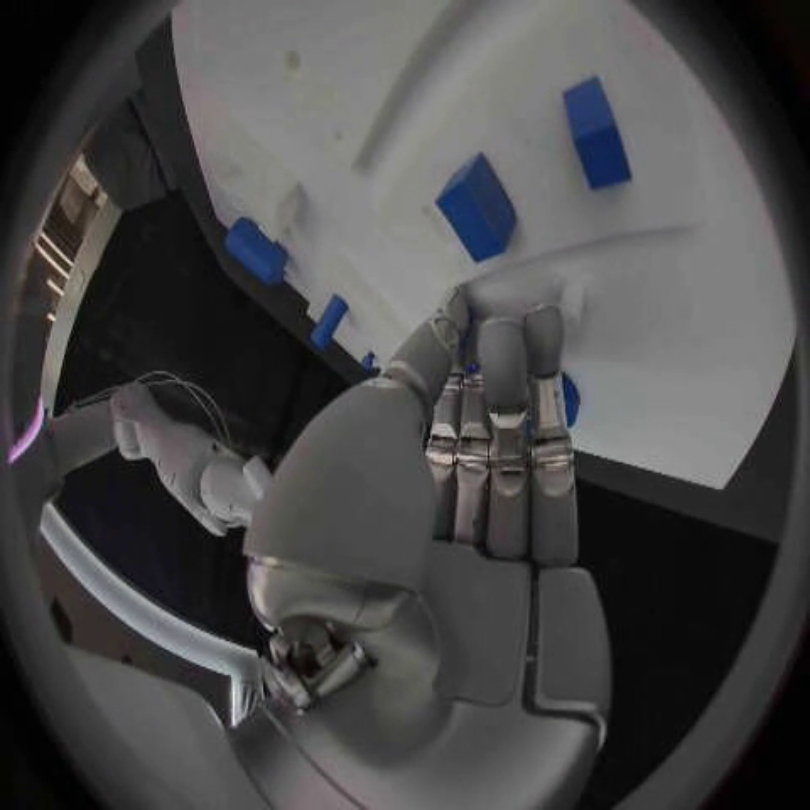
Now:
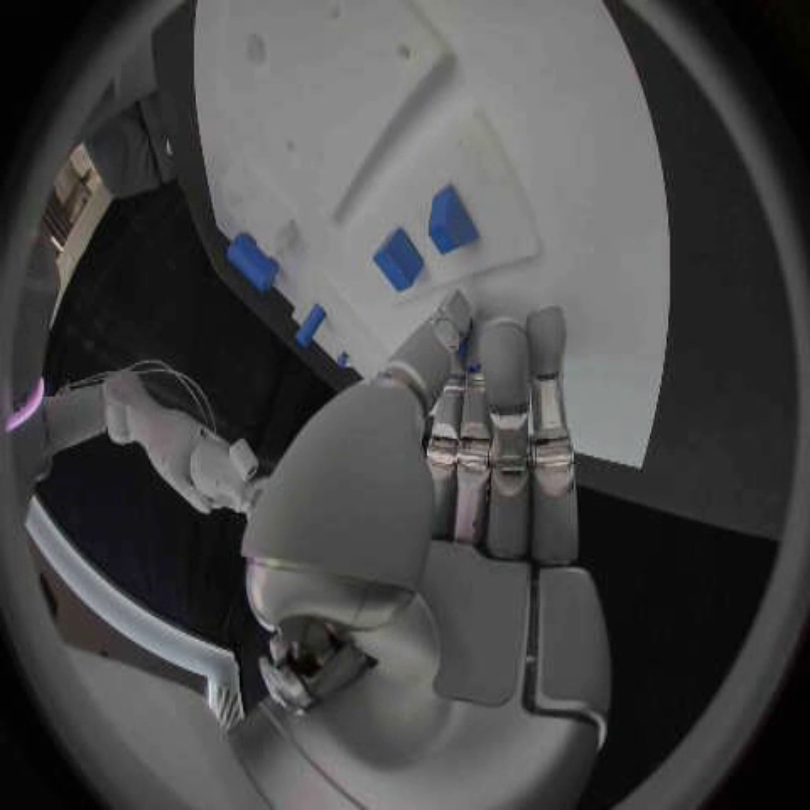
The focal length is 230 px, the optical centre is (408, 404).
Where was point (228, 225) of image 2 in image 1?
[225, 209]
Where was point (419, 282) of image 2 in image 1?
[496, 253]
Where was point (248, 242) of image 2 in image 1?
[250, 227]
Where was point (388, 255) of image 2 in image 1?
[467, 198]
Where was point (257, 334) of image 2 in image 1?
[273, 336]
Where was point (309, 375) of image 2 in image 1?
[329, 374]
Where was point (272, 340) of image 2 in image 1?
[289, 340]
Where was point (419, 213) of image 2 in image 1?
[515, 134]
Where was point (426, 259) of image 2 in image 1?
[515, 213]
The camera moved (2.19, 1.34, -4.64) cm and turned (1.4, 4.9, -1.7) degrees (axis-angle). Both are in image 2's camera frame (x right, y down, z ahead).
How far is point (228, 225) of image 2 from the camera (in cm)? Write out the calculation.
In image 1: (225, 209)
Lens distortion: too large to triangulate
Estimated depth ≈ 21.2 cm
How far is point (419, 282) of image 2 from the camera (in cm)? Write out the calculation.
In image 1: (496, 253)
Lens distortion: too large to triangulate
Estimated depth ≈ 12.9 cm
